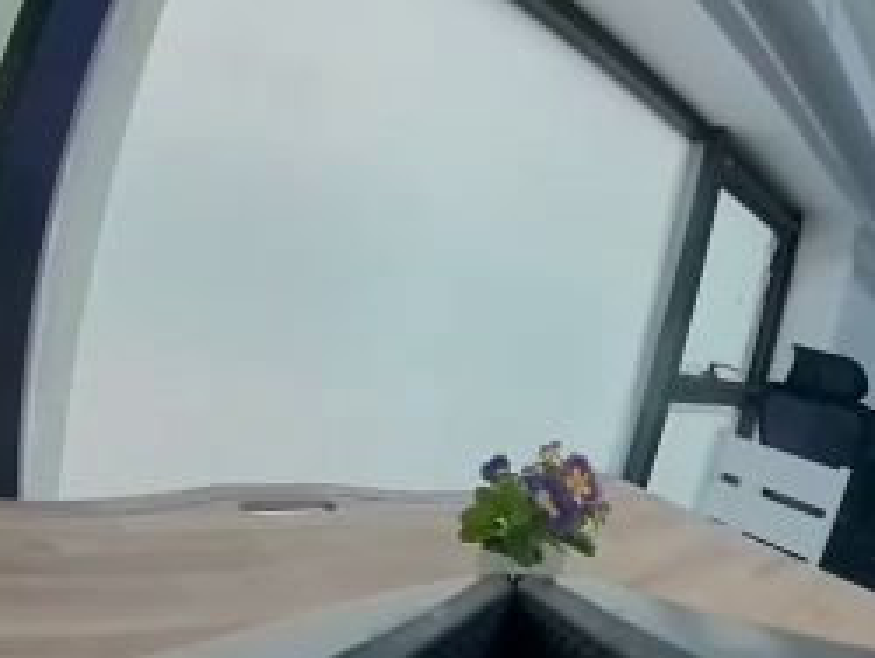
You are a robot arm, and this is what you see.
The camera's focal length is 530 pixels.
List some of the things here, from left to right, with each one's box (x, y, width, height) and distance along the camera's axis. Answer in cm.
potted purple flower: [458, 441, 154, 133], 48.2 cm
black office chair: [756, 346, 116, 126], 164.0 cm

